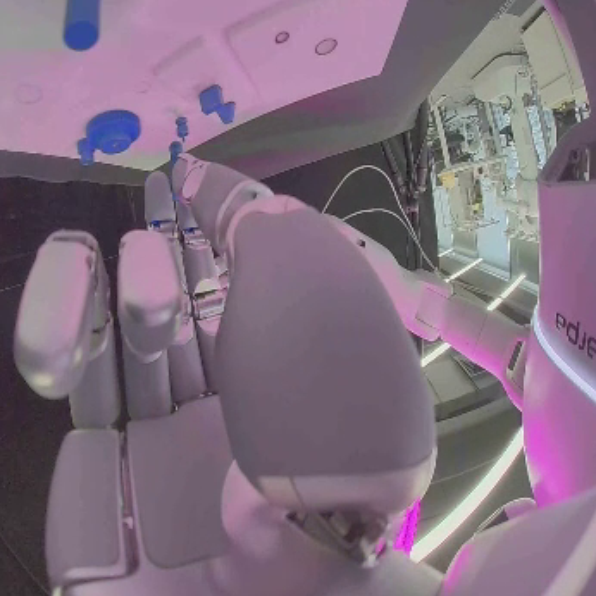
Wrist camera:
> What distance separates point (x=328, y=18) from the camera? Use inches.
~5.2 in
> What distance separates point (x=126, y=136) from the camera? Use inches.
~6.7 in
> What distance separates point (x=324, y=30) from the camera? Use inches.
~5.7 in
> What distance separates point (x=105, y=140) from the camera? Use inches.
~6.1 in
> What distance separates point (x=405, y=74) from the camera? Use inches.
~10.3 in
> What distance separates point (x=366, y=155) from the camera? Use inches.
~26.1 in
